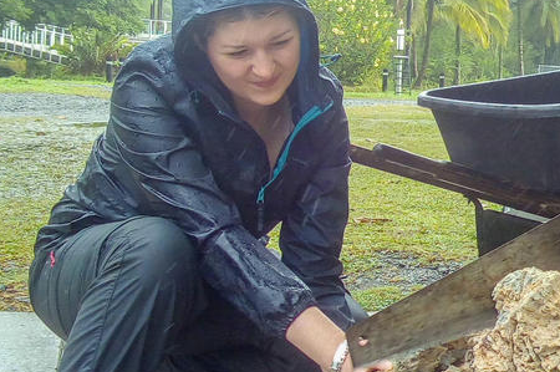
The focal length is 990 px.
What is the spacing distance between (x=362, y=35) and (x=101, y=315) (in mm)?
29585

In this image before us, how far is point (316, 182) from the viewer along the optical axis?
2799 millimetres

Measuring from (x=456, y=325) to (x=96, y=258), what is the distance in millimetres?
888

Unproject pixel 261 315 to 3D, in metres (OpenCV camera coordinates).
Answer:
(-0.04, 0.31, 2.36)

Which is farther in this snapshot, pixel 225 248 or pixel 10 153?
pixel 10 153

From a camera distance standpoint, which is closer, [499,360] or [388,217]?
[499,360]

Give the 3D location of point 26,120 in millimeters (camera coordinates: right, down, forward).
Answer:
(-3245, -834, 13103)

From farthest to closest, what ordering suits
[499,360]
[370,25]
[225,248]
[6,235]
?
[370,25] > [6,235] > [225,248] > [499,360]

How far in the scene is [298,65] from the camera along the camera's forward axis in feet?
8.77

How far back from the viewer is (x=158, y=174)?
2.50m

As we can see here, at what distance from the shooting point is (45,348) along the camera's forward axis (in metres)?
4.06

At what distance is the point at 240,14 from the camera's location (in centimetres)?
252

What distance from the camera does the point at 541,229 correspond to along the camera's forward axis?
2.24 meters

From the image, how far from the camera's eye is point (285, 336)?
2.36 meters

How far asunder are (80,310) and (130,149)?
442 millimetres

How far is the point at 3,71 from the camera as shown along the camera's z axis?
36.0 m

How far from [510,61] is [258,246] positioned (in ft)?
194

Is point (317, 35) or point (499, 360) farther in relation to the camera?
point (317, 35)

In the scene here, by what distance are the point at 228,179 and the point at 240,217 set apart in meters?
0.11

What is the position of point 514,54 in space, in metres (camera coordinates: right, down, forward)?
(13.61, -7.65, 56.98)

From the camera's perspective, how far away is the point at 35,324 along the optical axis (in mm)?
4431

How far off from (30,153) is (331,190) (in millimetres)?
7851

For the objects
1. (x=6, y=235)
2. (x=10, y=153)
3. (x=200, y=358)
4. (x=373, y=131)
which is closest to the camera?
(x=200, y=358)
